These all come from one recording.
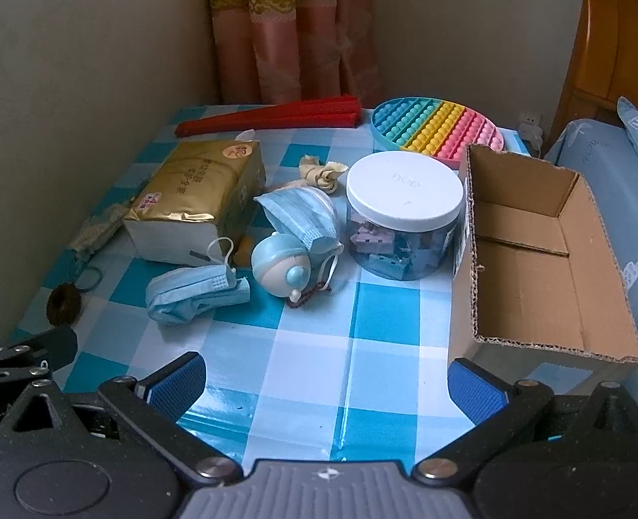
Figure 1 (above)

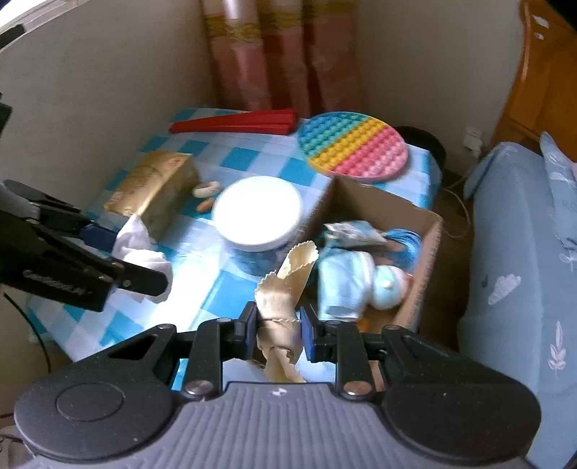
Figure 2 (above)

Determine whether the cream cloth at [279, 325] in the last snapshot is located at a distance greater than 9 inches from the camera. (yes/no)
no
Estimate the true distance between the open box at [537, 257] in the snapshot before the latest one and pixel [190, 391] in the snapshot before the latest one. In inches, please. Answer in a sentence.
I'd say 12.8 inches.
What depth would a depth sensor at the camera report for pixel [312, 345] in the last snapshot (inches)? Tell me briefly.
Estimated at 4.1 inches.
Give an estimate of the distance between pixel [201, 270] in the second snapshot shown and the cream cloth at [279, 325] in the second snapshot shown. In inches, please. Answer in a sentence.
The distance is about 8.1 inches.
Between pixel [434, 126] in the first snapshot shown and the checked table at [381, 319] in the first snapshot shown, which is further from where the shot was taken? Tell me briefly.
pixel [434, 126] in the first snapshot shown
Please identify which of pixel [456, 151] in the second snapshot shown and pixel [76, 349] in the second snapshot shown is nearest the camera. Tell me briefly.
Pixel [76, 349] in the second snapshot shown, it seems.
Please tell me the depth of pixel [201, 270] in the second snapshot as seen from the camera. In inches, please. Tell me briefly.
Depth: 12.7 inches.
